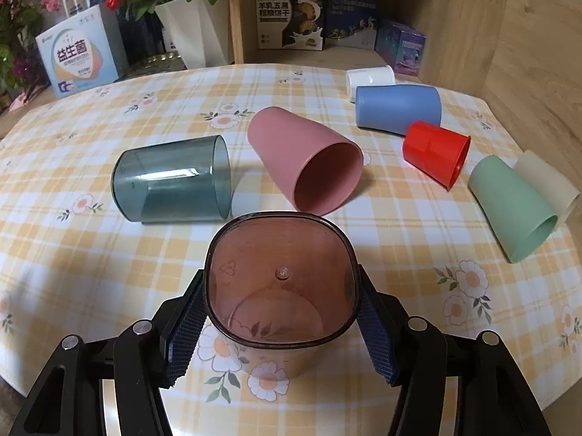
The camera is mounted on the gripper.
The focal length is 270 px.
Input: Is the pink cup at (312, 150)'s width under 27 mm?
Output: no
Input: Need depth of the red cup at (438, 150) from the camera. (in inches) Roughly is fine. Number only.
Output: 9
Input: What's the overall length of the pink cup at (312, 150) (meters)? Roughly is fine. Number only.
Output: 0.12
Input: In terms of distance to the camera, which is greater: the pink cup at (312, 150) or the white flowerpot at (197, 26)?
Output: white flowerpot
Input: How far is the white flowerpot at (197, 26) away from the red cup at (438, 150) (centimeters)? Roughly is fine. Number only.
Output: 47
